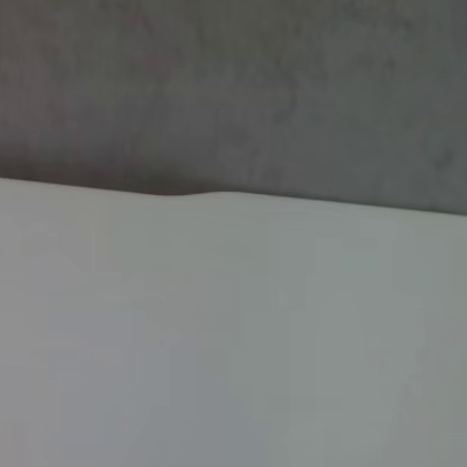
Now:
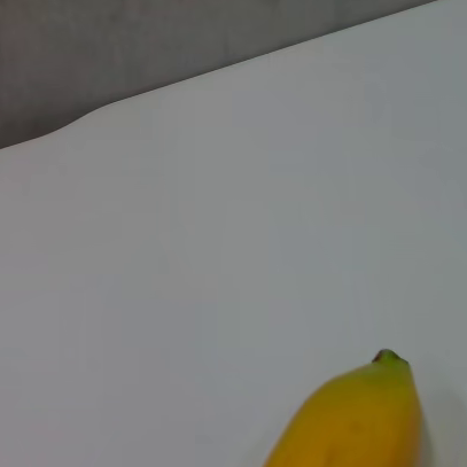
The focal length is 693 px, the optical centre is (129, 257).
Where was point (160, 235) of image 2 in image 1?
[246, 353]
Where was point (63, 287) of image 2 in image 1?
[129, 363]
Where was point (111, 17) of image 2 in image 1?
[276, 114]
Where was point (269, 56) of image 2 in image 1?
[415, 213]
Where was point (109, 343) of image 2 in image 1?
[157, 449]
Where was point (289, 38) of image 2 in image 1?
[443, 204]
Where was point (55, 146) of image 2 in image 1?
[169, 211]
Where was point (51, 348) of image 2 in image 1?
[94, 425]
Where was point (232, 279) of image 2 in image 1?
[309, 438]
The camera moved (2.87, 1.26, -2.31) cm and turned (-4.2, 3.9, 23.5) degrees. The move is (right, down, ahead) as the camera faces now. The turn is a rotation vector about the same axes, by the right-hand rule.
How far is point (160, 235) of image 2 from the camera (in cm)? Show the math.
In image 1: (246, 353)
Lens distortion: small
Corrected for the turn = (246, 353) rotated by (4.2, -3.9, -23.5) degrees = (217, 258)
Disparity in x = 217 - 160 = 57 px
Pixels from centre = 217 - 129 = 88 px
Depth = (focal length * move right - pixels from centre * move ahead) / disparity = (693 * 2.87 - 88 * (-2.31)) / 57 = (1988.91 - (-203.28)) / 57 = 2192.19 / 57 = 38.5 cm
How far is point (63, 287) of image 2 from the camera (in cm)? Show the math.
In image 1: (129, 363)
Lens distortion: small
Corrected for the turn = (129, 363) rotated by (4.2, -3.9, -23.5) degrees = (115, 314)
Disparity in x = 115 - 63 = 52 px
Pixels from centre = 115 - 129 = -14 px
Depth = (focal length * move right - pixels from centre * move ahead) / disparity = (693 * 2.87 - (-14) * (-2.31)) / 52 = (1988.91 - 32.34) / 52 = 1956.57 / 52 = 37.6 cm
